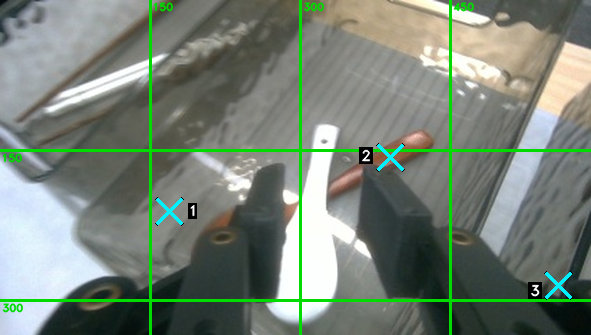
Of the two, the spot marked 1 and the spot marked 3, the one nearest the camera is the spot marked 3.
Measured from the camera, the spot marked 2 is 0.205 m away.
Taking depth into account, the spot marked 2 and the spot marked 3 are 0.116 m apart.
